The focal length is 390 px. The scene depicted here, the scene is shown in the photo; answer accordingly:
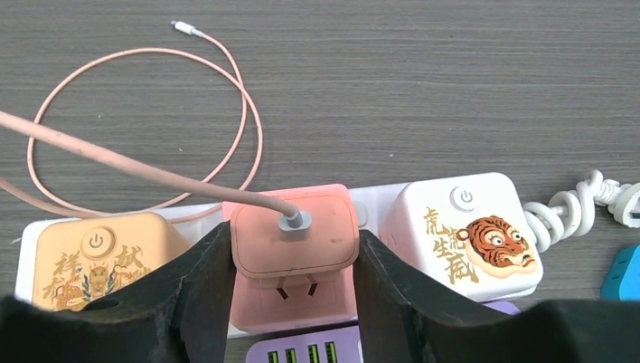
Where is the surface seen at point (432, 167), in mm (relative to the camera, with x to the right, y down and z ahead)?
(82, -11, 292)

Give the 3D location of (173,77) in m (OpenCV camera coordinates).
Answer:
(-0.116, -0.082, 0.304)

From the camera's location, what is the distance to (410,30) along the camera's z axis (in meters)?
0.343

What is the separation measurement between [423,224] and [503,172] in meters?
0.148

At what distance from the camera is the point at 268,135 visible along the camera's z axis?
0.291 meters

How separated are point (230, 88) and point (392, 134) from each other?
131 millimetres

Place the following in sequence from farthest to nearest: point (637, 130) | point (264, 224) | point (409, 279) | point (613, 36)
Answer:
point (613, 36)
point (637, 130)
point (264, 224)
point (409, 279)

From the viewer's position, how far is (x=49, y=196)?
25.5 cm

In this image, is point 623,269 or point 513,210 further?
point 623,269

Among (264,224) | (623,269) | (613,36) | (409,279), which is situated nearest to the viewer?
(409,279)

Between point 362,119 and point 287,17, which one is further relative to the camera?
point 287,17

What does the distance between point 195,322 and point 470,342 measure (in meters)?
0.069

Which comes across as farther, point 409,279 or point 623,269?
point 623,269

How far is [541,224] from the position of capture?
0.249 m

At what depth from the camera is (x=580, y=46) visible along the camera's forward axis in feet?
1.151

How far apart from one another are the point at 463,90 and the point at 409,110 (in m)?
0.050

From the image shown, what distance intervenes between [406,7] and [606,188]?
0.702 feet

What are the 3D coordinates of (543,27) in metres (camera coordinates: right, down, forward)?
(0.198, -0.136, 0.357)

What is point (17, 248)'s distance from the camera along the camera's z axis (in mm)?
243

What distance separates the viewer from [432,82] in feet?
1.058

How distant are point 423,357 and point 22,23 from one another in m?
0.398

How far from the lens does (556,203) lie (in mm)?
270

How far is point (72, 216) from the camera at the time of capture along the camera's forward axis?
0.253 m
